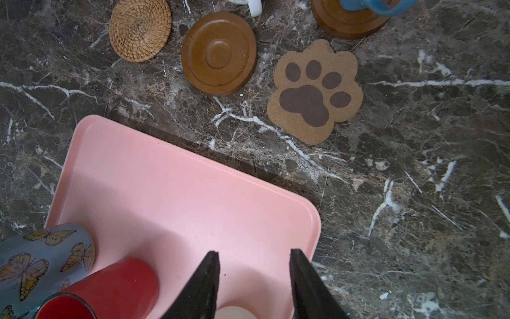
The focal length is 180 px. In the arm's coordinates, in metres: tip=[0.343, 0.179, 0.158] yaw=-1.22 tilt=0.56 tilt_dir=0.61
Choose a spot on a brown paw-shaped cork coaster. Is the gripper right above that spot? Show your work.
Brown paw-shaped cork coaster: at (317, 96)
Where the gripper would land: (270, 207)
Offset right in the picture ≈ 0.063 m
Offset up in the picture ≈ 0.134 m
Picture right, in the arm's axes = (cos(yaw), sin(yaw)) = (cos(-1.22), sin(-1.22)) = (0.344, -0.939)
Picture up, in the arm's axes = (-sin(yaw), cos(yaw)) = (0.939, 0.344)
Move = offset right · picture right + offset up · picture up = 0.063 · (0.344, -0.939) + 0.134 · (0.939, 0.344) = (0.147, -0.013) m
Goal = tip + move = (0.343, 0.179) + (0.147, -0.013) = (0.490, 0.166) m
Distance to move = √(0.147² + (-0.013)²) = 0.148 m
Lined up (within 0.02 m)? 0.148 ≥ 0.02, so no
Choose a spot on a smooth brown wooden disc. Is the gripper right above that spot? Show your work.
Smooth brown wooden disc: at (218, 54)
Where the gripper would land: (270, 207)
Offset right in the picture ≈ -0.071 m
Offset up in the picture ≈ 0.199 m
Picture right, in the arm's axes = (cos(yaw), sin(yaw)) = (cos(-1.22), sin(-1.22)) = (0.344, -0.939)
Picture up, in the arm's axes = (-sin(yaw), cos(yaw)) = (0.939, 0.344)
Move = offset right · picture right + offset up · picture up = -0.071 · (0.344, -0.939) + 0.199 · (0.939, 0.344) = (0.162, 0.135) m
Goal = tip + move = (0.343, 0.179) + (0.162, 0.135) = (0.505, 0.314) m
Distance to move = √(0.162² + 0.135²) = 0.211 m
Lined up (within 0.02 m)? 0.211 ≥ 0.02, so no
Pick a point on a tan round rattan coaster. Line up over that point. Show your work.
Tan round rattan coaster: at (140, 20)
Where the gripper would land: (270, 207)
Offset right in the picture ≈ -0.197 m
Offset up in the picture ≈ 0.262 m
Picture right, in the arm's axes = (cos(yaw), sin(yaw)) = (cos(-1.22), sin(-1.22)) = (0.344, -0.939)
Picture up, in the arm's axes = (-sin(yaw), cos(yaw)) = (0.939, 0.344)
Move = offset right · picture right + offset up · picture up = -0.197 · (0.344, -0.939) + 0.262 · (0.939, 0.344) = (0.178, 0.275) m
Goal = tip + move = (0.343, 0.179) + (0.178, 0.275) = (0.521, 0.454) m
Distance to move = √(0.178² + 0.275²) = 0.328 m
Lined up already (within 0.02 m)? 0.328 ≥ 0.02, so no
